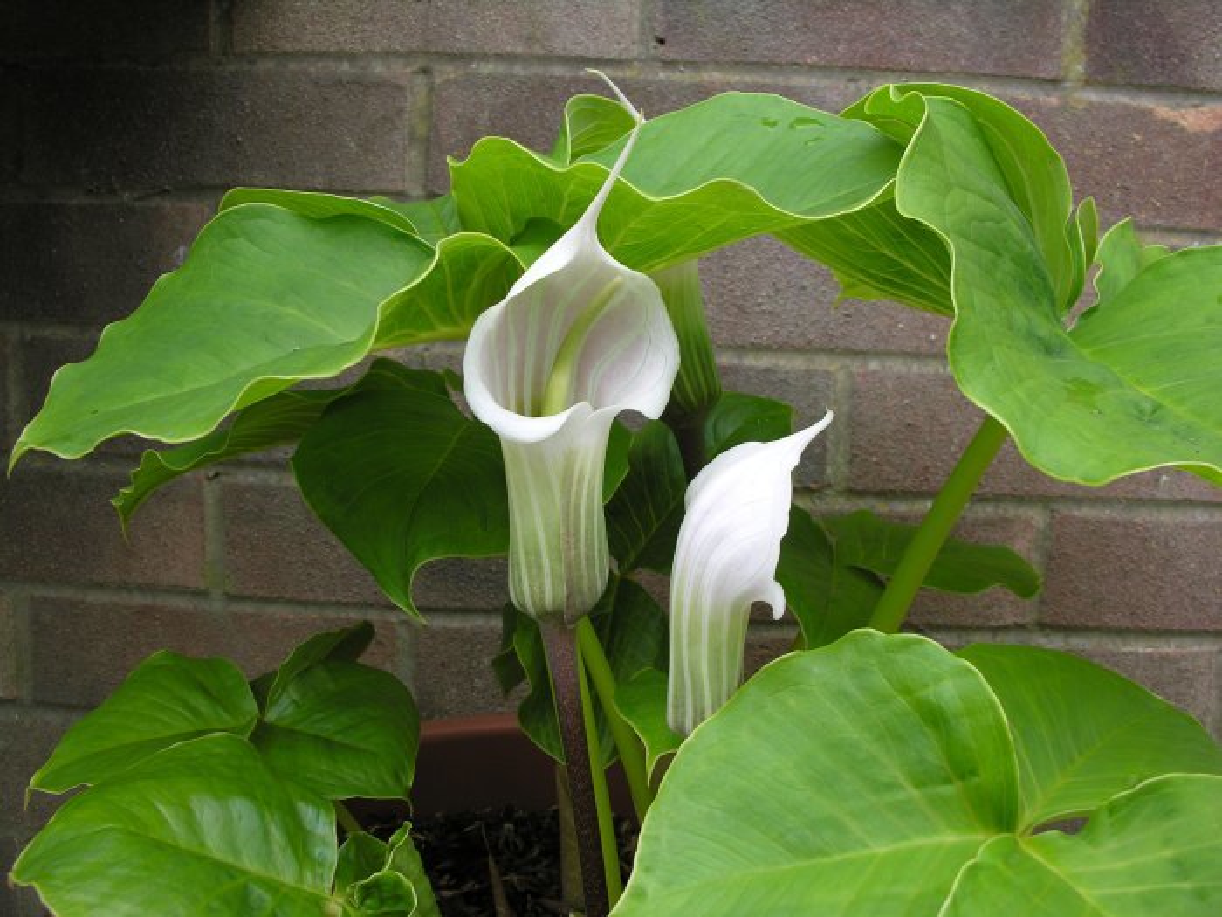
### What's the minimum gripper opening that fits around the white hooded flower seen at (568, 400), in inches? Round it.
3 in

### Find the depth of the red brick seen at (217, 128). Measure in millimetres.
973 mm

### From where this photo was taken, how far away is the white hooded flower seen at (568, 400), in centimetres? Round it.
65 cm

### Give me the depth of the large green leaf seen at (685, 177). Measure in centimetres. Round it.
63 cm

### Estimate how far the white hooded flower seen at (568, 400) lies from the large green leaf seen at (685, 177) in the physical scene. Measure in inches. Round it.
4 in

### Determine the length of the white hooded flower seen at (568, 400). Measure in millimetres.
190 mm

